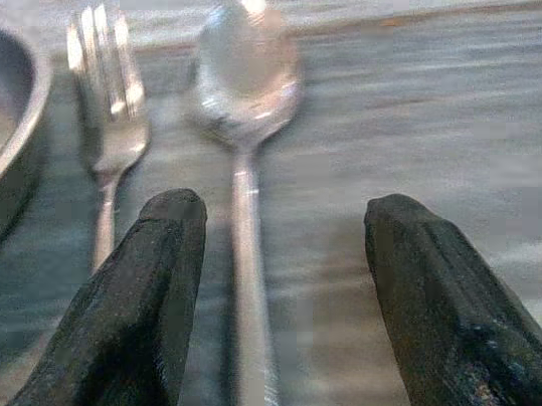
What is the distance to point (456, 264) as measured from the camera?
0.07 meters

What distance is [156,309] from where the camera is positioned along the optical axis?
2.44 inches

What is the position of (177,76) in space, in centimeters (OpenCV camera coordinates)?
(-3.5, -4.8, 15.4)

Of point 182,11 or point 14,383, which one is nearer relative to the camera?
point 14,383

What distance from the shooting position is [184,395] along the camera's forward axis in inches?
3.24

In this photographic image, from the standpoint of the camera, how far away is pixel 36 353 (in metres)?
0.09

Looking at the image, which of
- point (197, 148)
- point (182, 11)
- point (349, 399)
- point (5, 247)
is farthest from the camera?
point (182, 11)

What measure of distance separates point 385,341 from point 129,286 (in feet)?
0.18

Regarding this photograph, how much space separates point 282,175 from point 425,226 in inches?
2.02

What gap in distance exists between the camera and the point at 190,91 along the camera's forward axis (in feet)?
0.48

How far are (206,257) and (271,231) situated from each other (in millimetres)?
18

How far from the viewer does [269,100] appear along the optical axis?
139 mm

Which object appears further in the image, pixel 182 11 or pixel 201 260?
pixel 182 11

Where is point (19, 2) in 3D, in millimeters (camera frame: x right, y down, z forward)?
(-140, -112, 225)

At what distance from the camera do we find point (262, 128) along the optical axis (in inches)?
5.21

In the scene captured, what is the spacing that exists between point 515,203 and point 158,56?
13.7 cm

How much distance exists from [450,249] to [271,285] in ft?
0.14

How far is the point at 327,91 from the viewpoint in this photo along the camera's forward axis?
0.474 feet

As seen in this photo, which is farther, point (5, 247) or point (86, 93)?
point (86, 93)

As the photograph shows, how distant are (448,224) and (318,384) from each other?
0.135ft

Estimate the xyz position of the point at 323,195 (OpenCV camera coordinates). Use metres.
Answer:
(0.015, -0.002, 0.115)

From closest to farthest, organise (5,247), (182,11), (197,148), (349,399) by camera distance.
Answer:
(349,399)
(5,247)
(197,148)
(182,11)

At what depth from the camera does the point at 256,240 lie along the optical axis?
4.19 inches
